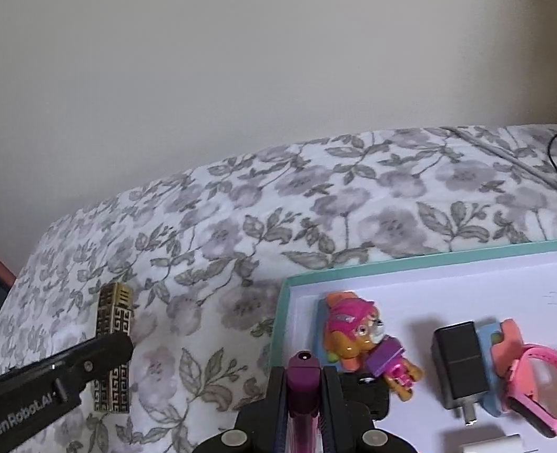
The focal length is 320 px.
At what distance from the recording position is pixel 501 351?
0.18 m

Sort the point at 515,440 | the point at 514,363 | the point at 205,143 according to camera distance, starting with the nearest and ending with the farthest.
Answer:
the point at 515,440
the point at 514,363
the point at 205,143

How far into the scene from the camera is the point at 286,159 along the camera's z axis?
48.9cm

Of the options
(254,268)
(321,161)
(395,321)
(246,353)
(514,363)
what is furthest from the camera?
(321,161)

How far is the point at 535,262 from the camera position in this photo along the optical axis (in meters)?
0.23

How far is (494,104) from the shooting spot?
412 mm

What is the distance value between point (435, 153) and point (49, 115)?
773 mm

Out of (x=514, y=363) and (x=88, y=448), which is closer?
(x=514, y=363)

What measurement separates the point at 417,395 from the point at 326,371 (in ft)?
0.47

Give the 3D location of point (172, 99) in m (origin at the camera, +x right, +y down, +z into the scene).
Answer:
(-0.188, -0.234, 0.529)

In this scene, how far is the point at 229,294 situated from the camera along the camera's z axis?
13.32 inches

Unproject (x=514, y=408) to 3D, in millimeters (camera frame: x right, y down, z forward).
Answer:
(150, 107, 139)

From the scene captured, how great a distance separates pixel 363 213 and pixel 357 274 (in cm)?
10.1

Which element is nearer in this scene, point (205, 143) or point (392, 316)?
point (392, 316)

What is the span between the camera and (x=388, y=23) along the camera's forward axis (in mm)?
384

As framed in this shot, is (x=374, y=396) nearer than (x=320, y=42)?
Yes

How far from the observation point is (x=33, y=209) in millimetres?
809

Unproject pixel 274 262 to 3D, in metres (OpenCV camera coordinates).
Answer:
(-0.004, 0.037, 0.338)

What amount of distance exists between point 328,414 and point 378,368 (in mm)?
121

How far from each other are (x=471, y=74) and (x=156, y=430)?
2.019ft

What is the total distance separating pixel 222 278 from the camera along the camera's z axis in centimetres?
35.7

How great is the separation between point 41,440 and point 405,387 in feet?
1.52

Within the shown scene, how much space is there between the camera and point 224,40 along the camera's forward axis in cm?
44.7
